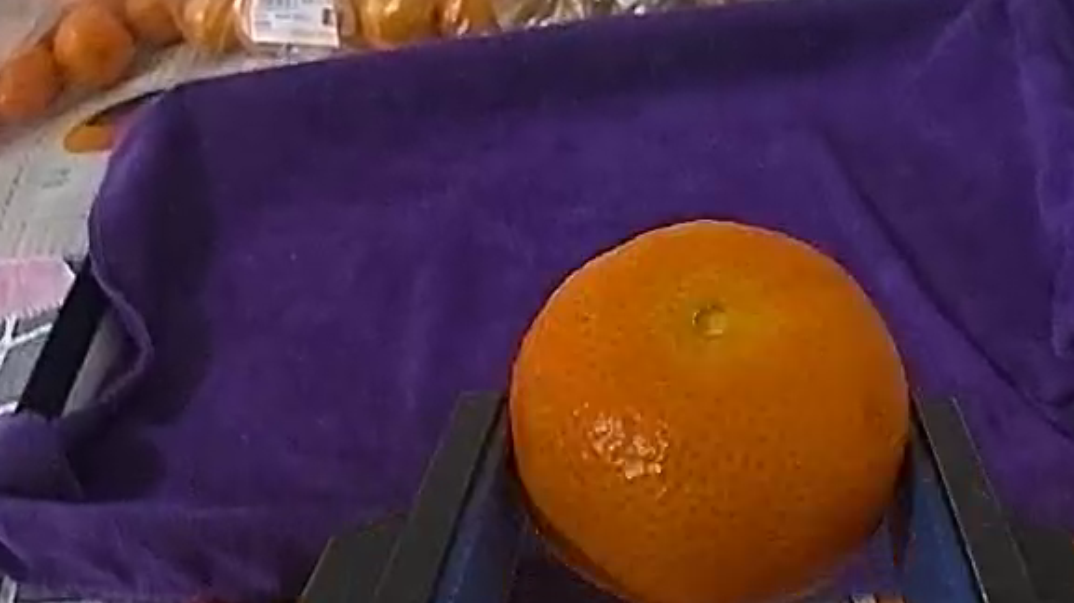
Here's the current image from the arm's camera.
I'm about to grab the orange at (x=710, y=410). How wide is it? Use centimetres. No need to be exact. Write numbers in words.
Four centimetres
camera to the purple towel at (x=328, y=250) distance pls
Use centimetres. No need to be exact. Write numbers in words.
Thirty-eight centimetres
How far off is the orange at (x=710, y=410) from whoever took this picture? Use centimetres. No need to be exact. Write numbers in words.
Ten centimetres
